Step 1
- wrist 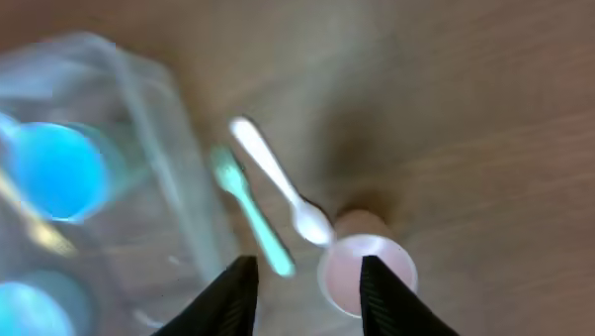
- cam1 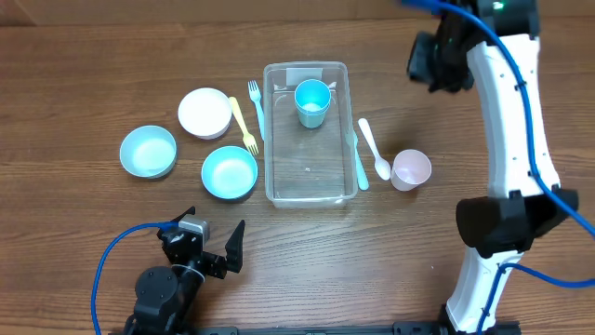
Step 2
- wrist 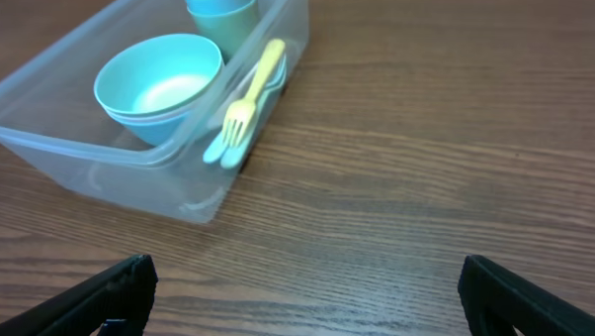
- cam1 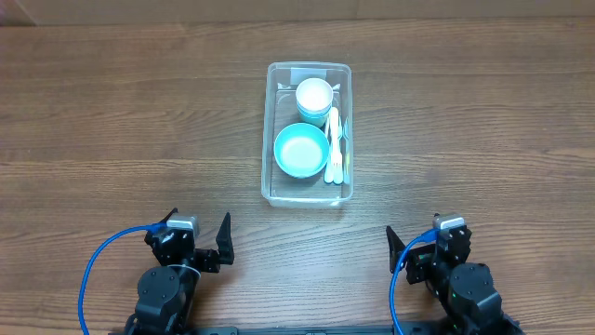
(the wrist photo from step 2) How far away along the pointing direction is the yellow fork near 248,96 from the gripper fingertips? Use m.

0.207

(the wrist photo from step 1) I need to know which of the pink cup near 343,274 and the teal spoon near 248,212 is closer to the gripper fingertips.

pink cup

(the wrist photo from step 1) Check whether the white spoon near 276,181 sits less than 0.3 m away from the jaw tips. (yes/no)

Yes

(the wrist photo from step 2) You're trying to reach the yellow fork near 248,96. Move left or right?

left

